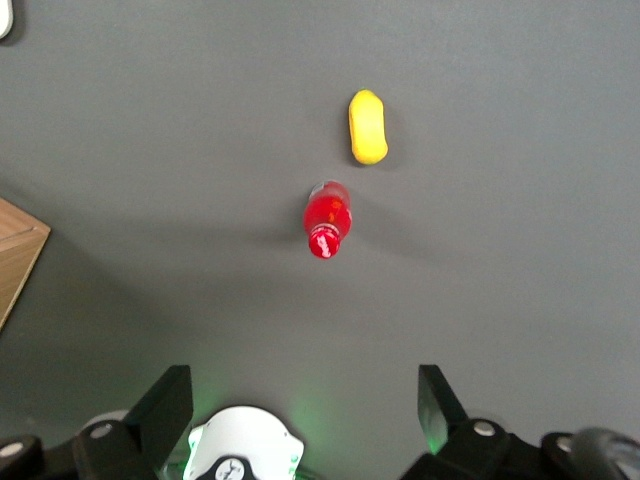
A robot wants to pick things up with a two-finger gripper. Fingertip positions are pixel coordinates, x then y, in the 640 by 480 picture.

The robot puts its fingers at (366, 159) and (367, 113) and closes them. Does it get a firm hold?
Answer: No

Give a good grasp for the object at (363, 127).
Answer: [[342, 129], [389, 125]]

